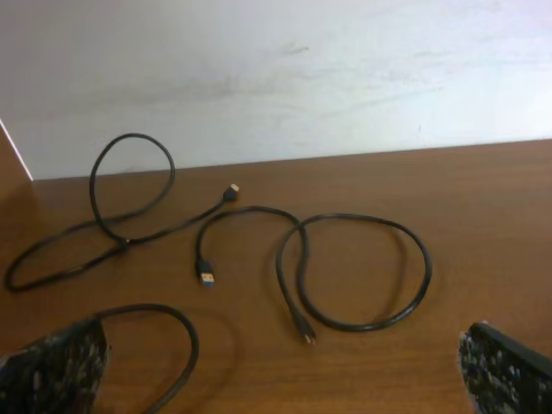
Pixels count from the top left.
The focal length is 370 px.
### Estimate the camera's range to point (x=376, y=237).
41.3 cm.

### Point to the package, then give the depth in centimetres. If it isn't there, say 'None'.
None

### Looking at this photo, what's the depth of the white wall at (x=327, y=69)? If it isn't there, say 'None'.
55.7 cm.

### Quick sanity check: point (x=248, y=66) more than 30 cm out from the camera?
Yes.

